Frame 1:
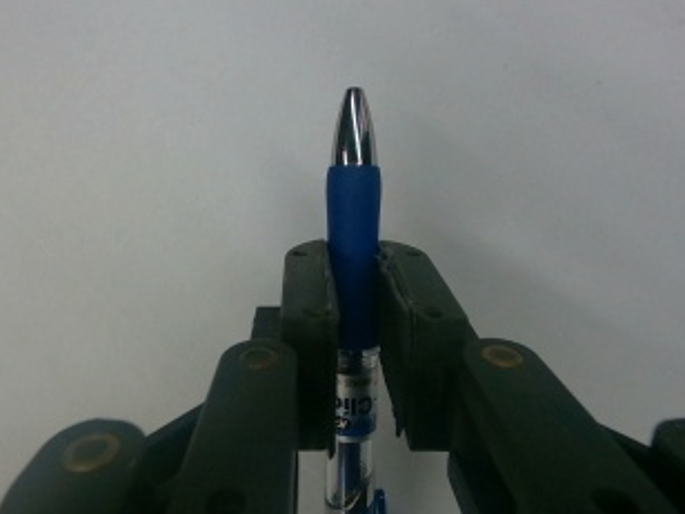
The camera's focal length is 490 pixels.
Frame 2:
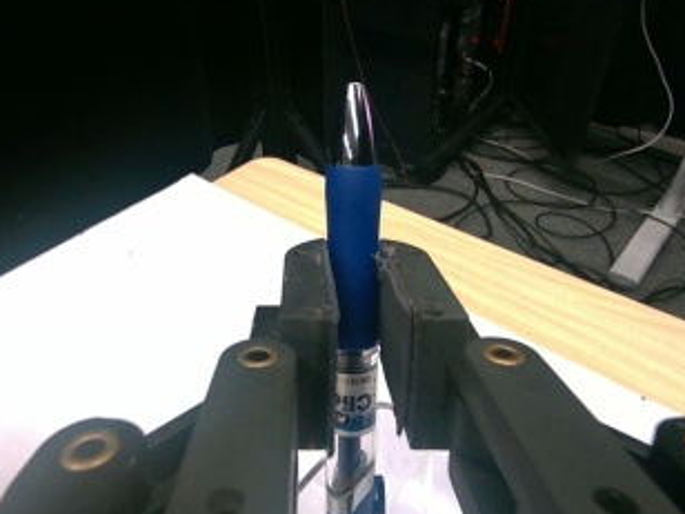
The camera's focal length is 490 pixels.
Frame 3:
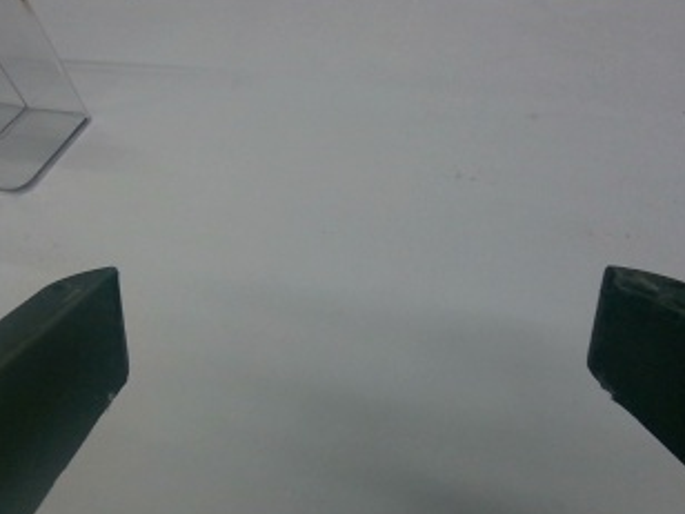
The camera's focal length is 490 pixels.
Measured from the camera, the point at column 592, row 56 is 24.3 centimeters away.
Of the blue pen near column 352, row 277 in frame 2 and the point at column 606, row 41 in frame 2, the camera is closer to the blue pen near column 352, row 277 in frame 2.
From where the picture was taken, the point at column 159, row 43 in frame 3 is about 28.3 centimeters away.
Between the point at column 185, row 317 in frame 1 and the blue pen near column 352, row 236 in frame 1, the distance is 7.8 centimeters.
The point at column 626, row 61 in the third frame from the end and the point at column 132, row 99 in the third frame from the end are 14.9 centimeters apart.
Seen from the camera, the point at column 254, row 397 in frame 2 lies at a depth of 6.2 centimeters.
